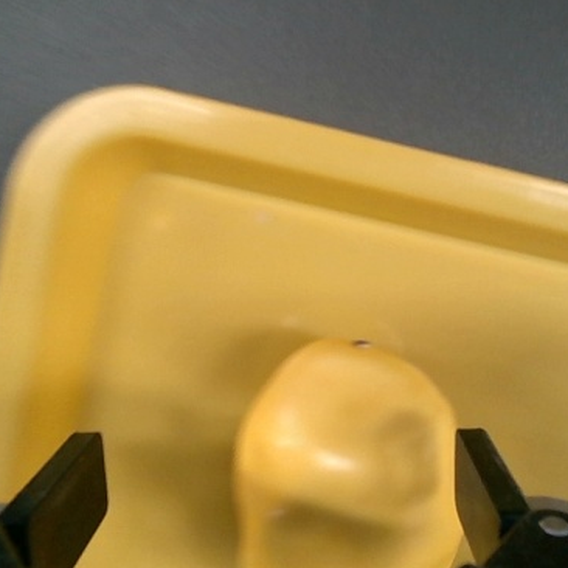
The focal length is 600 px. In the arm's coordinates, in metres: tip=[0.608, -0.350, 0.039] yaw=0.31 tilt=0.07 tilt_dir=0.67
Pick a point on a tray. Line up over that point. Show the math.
Tray: at (185, 236)
Spot straight below the gripper: (282, 469)
Gap right in the picture ≈ -0.030 m
Gap up in the picture ≈ 0.062 m
Picture right, in the arm's axes = (cos(yaw), sin(yaw)) = (cos(0.31), sin(0.31)) = (0.952, 0.305)
Picture up, in the arm's axes = (-sin(yaw), cos(yaw)) = (-0.305, 0.952)
Move = gap right × picture right + gap up × picture up = -0.030 × (0.952, 0.305) + 0.062 × (-0.305, 0.952) = (-0.047, 0.050) m
Goal = tip + move = (0.608, -0.350) + (-0.047, 0.050) = (0.561, -0.300) m
Length of the move = √((-0.047)² + 0.050²) = 0.069 m
Lined up to begin with (within 0.02 m)? 0.069 ≥ 0.02, so no
